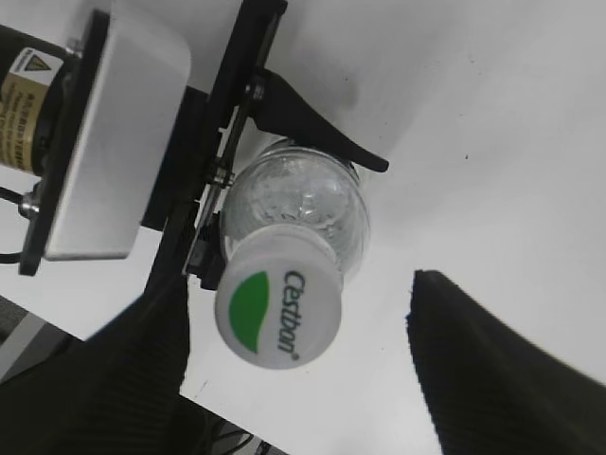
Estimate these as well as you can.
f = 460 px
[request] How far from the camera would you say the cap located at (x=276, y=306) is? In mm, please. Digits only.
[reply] 111
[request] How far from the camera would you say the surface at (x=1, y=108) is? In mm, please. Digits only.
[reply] 173
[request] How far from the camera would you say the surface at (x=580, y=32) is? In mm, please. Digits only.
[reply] 248
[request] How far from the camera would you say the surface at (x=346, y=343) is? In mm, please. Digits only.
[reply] 302
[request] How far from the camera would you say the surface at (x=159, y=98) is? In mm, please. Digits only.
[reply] 125
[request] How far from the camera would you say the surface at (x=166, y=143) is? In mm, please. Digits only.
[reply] 130
